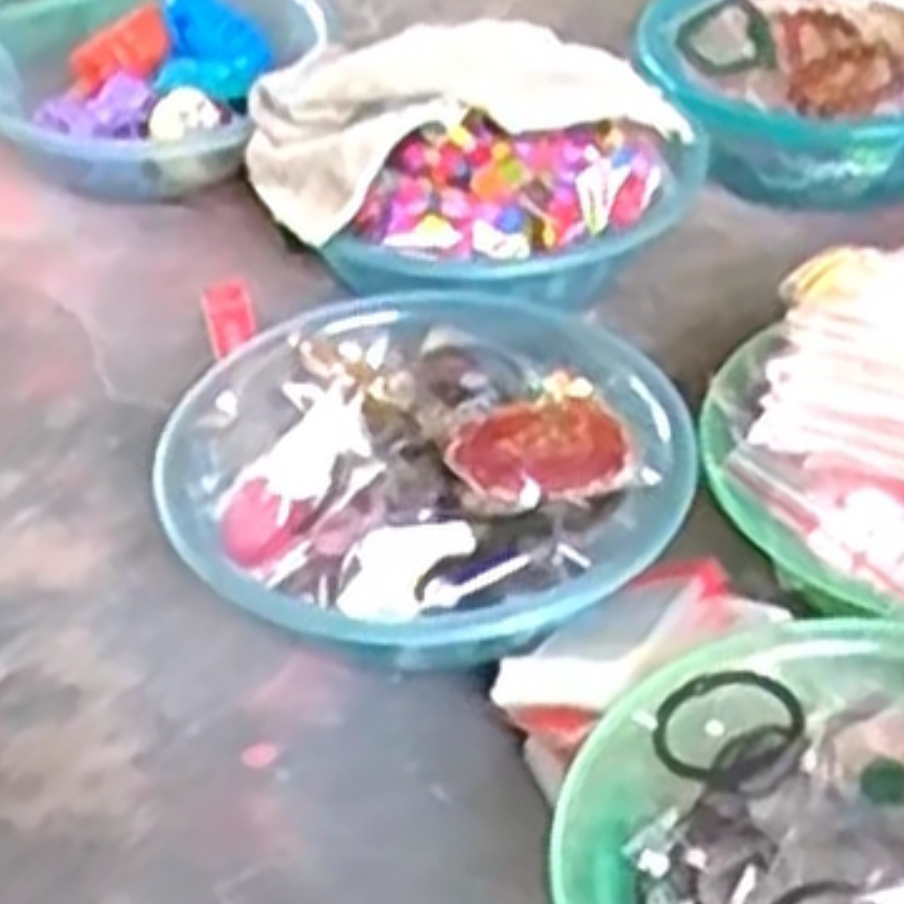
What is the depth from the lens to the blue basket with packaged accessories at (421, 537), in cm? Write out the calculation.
Edge pixels: (152, 479), (698, 479)
Actual span across the view ≈ 25.8 cm
Apparent span = 698 - 152 = 546 px
Focal length ≈ 1900 px
Depth = focal length · actual span / apparent span = 1900 · 25.8 / 546 = 89.8 cm
